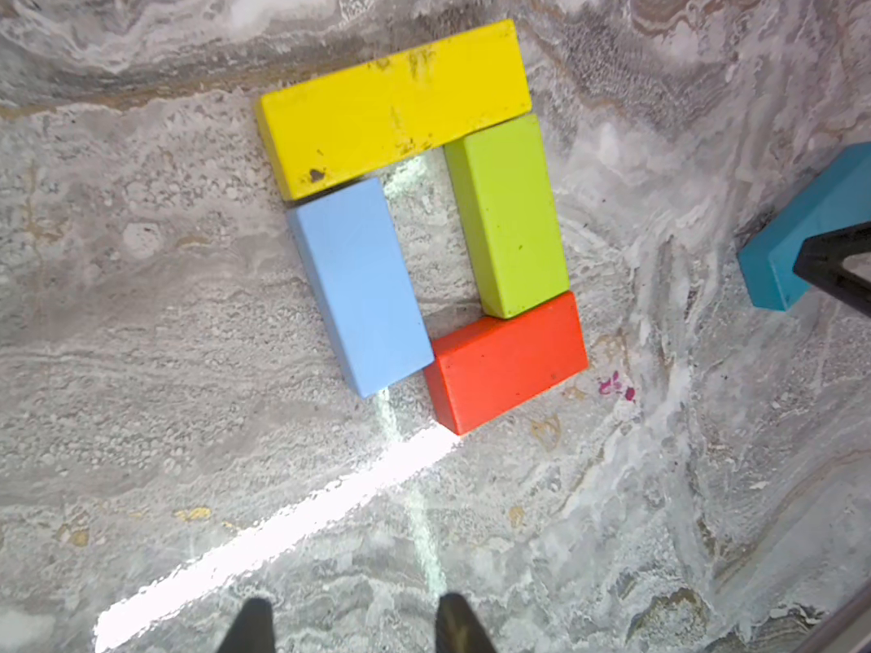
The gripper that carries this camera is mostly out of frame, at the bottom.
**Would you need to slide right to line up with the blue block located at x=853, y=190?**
Yes.

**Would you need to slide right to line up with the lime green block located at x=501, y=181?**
Yes.

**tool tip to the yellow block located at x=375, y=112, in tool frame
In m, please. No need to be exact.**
Right by 0.01 metres, up by 0.06 metres and forward by 0.11 metres.

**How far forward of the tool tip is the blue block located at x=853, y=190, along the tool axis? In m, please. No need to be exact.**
0.18 metres.

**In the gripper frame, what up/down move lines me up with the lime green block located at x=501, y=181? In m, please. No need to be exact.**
Up by 0.04 metres.

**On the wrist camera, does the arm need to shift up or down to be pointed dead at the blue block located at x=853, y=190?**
Up.

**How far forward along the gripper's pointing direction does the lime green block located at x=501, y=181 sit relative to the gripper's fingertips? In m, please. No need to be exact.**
0.12 metres.

